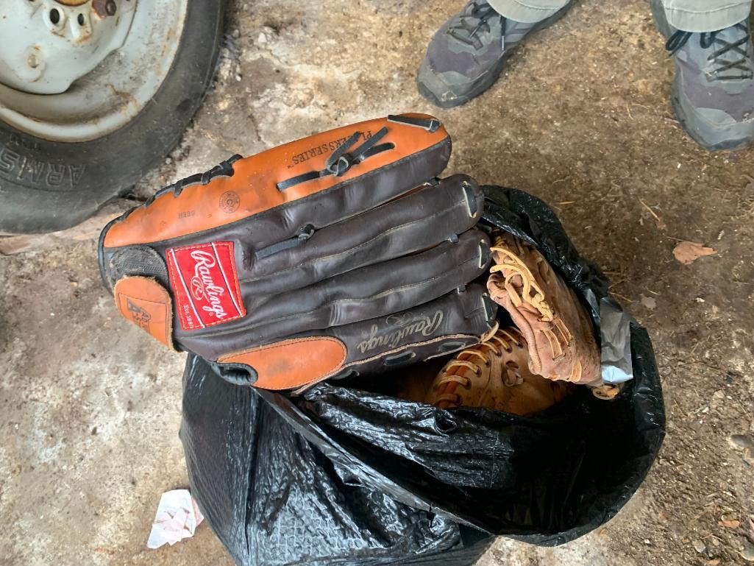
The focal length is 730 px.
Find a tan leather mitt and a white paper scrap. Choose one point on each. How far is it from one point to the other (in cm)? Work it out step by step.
Tan leather mitt: pixel (543, 311), depth: about 59.6 cm
White paper scrap: pixel (174, 518), depth: about 84.0 cm
Gap in the image plane: about 44.6 cm
Depth gap = 84.0 - 59.6 = 24.4 cm
Straight-line distance = sqrt(gap in the image plane^2 + depth gap^2) = sqrt(44.6^2 + 24.4^2) = 50.8 cm
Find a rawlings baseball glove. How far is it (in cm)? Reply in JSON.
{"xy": [310, 256], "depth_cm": 56.9}
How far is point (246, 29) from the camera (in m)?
0.96
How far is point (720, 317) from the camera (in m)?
0.73
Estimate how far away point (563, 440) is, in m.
0.66
